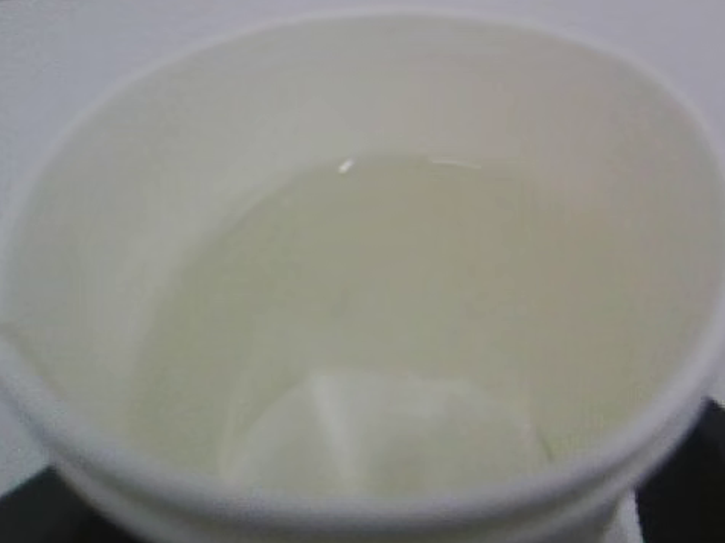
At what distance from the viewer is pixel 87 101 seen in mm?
257

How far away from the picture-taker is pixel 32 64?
279 mm

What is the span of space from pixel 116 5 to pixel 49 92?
7.1 centimetres

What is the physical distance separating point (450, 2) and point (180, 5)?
0.11 m

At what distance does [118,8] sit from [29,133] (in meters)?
0.09

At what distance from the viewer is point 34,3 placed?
31.9 centimetres

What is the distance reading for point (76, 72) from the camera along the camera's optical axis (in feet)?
0.90

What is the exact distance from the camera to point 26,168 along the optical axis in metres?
0.23

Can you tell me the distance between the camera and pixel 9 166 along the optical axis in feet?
0.76

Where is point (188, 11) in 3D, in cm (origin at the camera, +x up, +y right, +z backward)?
(10.6, -7.1, -30.6)

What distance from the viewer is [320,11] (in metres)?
0.30

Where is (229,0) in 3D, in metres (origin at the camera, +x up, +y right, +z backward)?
(0.113, -0.056, -0.313)

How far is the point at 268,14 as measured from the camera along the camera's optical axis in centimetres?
30.1

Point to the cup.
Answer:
[364, 271]
